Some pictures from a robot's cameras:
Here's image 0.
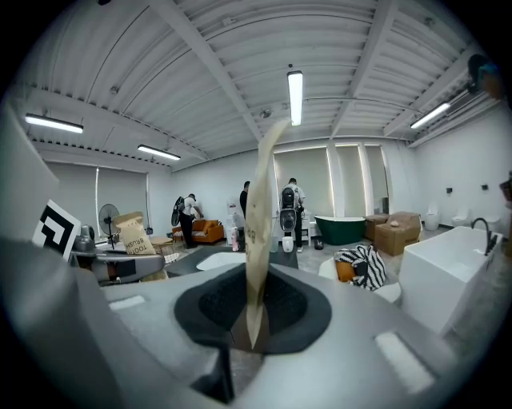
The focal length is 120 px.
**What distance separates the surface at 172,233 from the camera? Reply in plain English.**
Approximately 12.5 ft.

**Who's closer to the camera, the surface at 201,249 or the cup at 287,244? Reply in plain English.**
The cup at 287,244 is nearer.

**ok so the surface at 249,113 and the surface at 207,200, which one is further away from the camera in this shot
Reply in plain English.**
It would be the surface at 207,200.

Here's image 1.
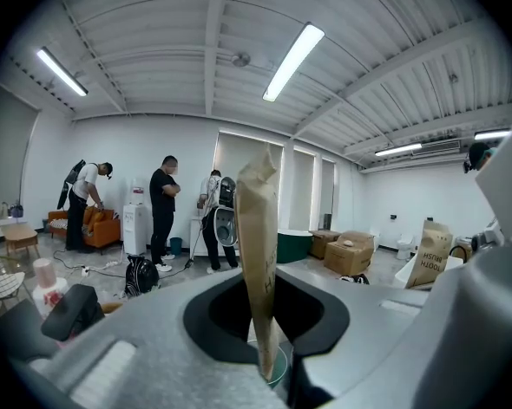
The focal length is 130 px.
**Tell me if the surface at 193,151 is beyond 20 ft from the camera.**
no

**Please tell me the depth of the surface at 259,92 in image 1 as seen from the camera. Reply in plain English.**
It's about 6.0 ft away.

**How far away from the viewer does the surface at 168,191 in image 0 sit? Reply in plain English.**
That's 13.8 ft.

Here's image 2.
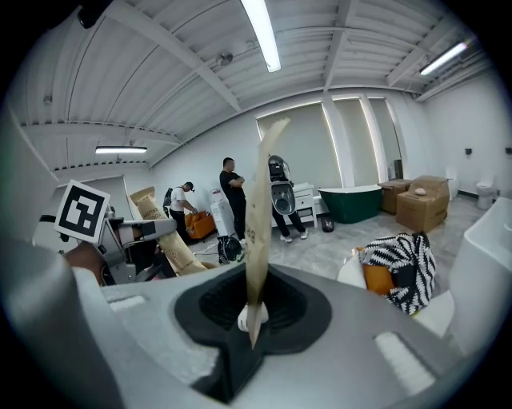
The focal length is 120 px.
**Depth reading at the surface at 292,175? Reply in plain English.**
About 8.7 ft.

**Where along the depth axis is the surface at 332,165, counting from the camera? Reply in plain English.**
Around 7.9 ft.

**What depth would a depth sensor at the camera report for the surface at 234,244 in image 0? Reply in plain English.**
Roughly 3.0 ft from the viewpoint.

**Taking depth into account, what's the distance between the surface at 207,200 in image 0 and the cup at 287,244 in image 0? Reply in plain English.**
Somewhere around 12.2 ft.

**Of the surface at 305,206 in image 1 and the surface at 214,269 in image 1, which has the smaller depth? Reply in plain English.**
The surface at 214,269 in image 1 is in front.

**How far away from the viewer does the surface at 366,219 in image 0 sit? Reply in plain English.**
That's 7.6 ft.

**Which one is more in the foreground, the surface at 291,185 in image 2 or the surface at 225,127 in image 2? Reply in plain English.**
The nearer one is the surface at 291,185 in image 2.

